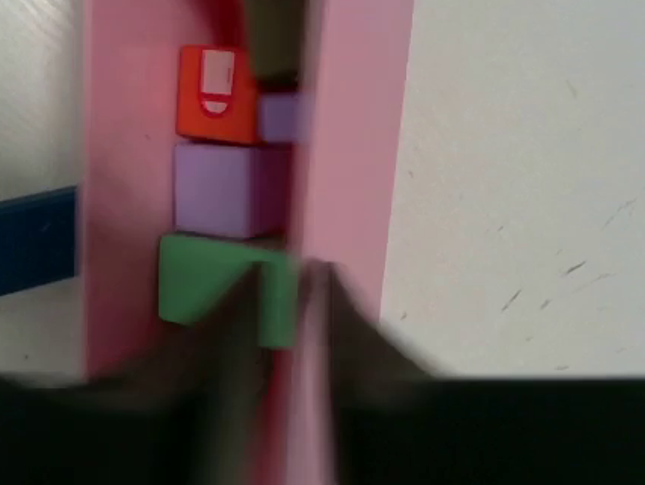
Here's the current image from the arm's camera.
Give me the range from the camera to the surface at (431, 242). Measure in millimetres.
Maybe 280 millimetres.
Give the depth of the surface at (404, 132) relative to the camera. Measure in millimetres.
Somewhere near 257 millimetres.
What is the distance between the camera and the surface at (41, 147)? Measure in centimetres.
Somewhere near 20.0 centimetres.
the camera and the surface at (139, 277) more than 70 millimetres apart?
yes
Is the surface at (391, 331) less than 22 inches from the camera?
yes
